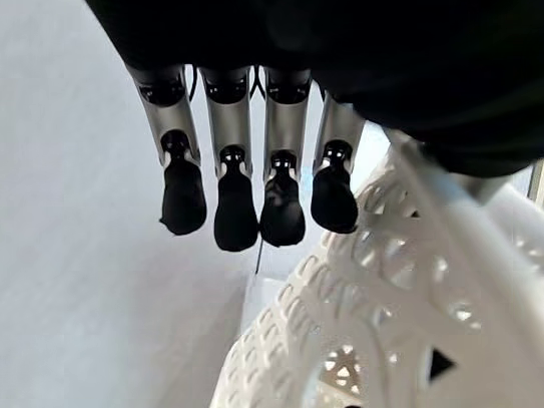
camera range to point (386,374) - 14.0 centimeters
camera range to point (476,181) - 9.1 centimeters
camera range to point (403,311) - 10.6 centimeters
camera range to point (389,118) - 7.2 centimeters
